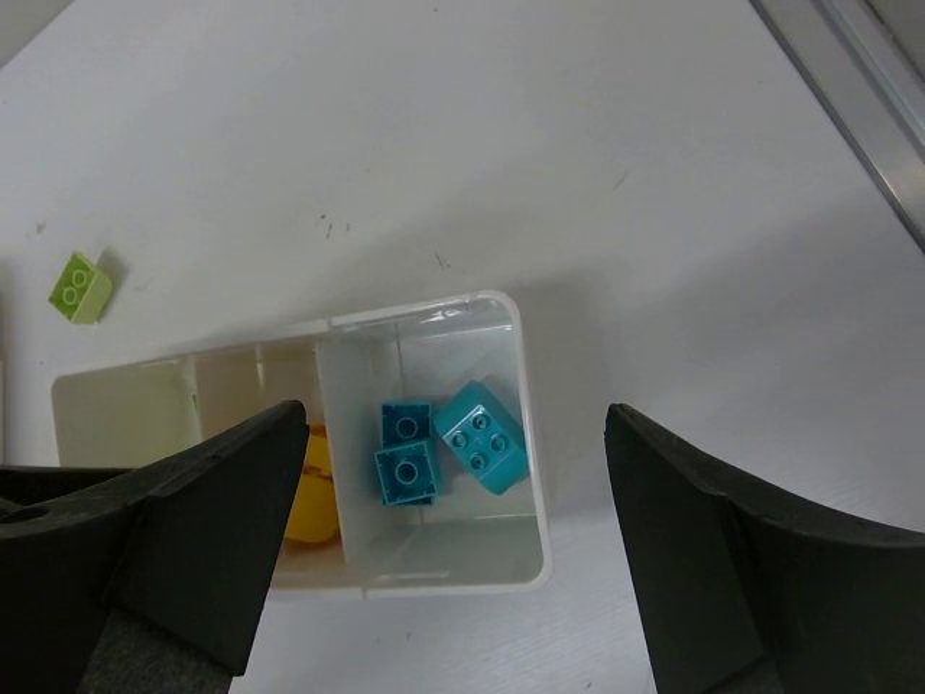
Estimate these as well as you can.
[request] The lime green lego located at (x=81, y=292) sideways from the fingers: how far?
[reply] 0.301m to the left
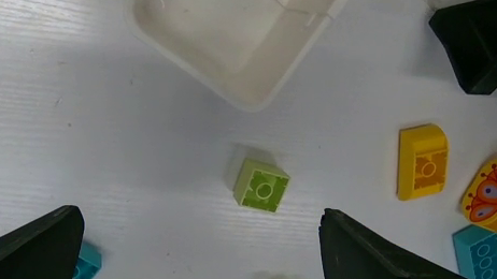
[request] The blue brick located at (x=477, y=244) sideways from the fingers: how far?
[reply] 0.251m to the right
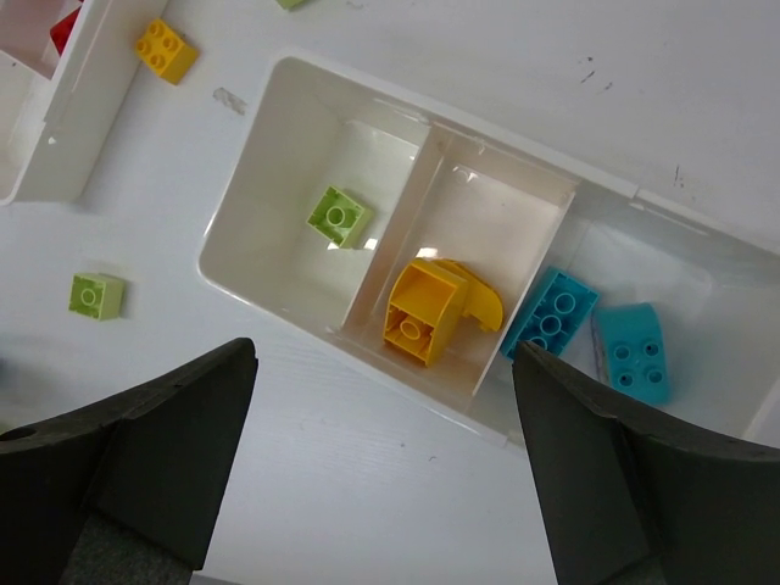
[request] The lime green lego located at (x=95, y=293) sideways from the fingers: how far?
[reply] 0.237m to the left
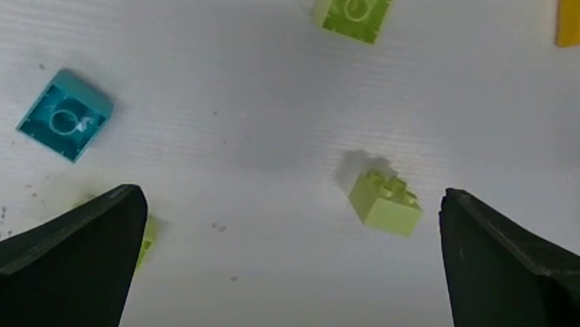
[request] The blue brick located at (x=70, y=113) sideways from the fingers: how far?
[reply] 0.110m to the left
